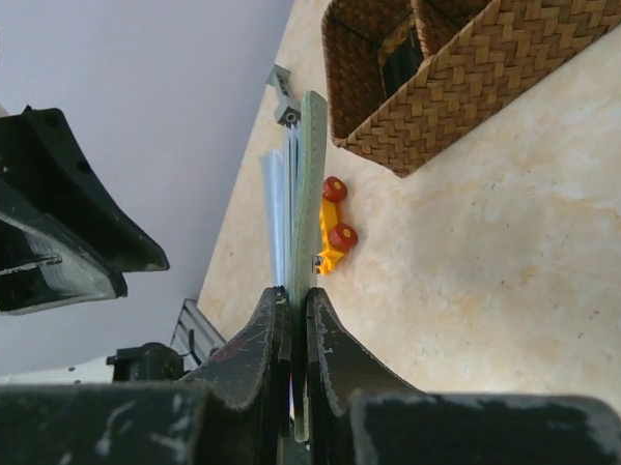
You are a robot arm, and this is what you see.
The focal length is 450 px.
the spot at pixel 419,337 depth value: 13.8 in
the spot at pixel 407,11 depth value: 18.5 in
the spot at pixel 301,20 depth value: 29.0 in
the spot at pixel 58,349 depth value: 29.7 in
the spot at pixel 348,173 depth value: 19.5 in
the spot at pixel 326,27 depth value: 18.0 in
